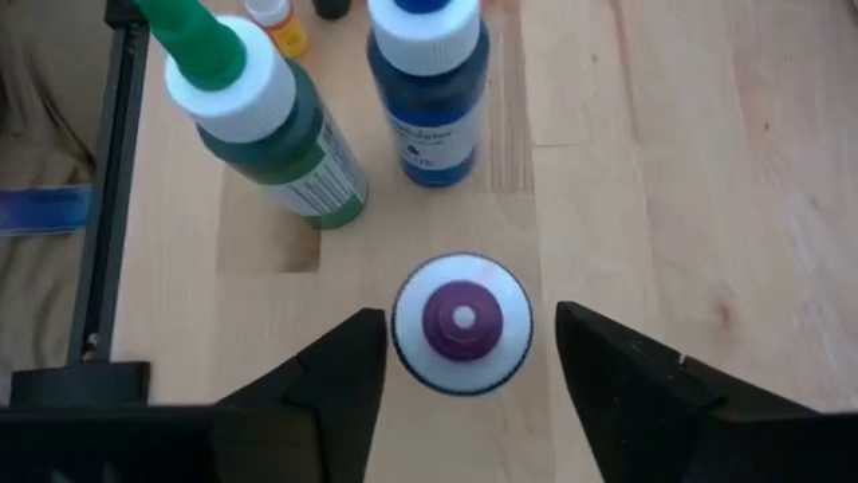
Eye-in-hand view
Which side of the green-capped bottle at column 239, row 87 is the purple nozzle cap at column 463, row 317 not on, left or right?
Left.
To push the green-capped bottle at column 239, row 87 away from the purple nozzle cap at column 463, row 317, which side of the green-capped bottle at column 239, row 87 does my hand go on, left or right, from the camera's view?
Right.
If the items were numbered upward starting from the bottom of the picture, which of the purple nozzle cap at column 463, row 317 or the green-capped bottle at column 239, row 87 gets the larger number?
The green-capped bottle.
